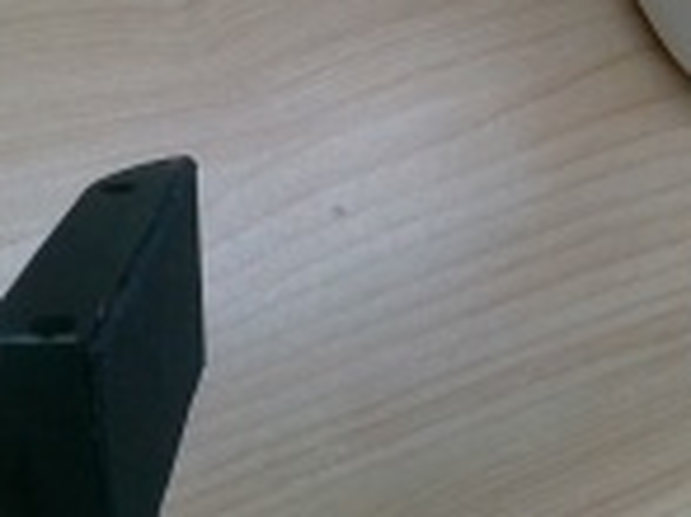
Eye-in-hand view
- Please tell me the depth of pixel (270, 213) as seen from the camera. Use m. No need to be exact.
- Approximately 0.24 m.
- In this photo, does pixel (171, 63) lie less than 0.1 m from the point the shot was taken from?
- No.
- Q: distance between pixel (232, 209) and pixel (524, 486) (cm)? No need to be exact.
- Roughly 9 cm.
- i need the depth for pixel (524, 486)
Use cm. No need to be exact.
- Estimated at 22 cm.
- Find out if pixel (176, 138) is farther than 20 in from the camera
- No.
